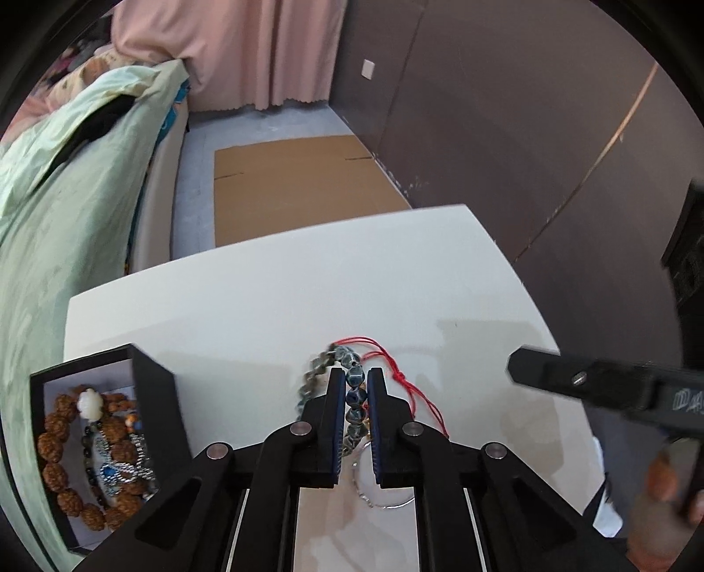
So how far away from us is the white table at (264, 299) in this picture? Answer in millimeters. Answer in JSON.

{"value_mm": 191}

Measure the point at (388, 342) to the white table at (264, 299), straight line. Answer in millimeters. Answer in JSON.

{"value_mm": 95}

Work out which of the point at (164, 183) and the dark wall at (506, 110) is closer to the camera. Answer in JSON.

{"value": "dark wall at (506, 110)"}

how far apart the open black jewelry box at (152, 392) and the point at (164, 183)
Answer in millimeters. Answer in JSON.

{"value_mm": 731}

